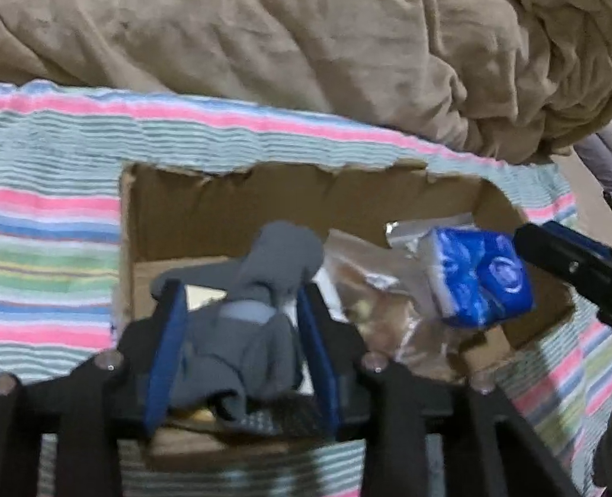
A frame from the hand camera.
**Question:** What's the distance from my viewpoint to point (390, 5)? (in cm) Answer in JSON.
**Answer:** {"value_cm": 27.2}

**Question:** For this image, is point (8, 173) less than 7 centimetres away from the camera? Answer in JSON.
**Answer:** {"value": false}

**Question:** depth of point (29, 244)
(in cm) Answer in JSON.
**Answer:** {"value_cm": 16.6}

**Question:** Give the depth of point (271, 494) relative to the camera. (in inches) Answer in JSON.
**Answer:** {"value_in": 5.5}

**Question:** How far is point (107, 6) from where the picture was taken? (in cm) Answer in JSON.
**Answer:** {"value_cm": 22.4}

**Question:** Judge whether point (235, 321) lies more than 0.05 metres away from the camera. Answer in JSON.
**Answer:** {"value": true}

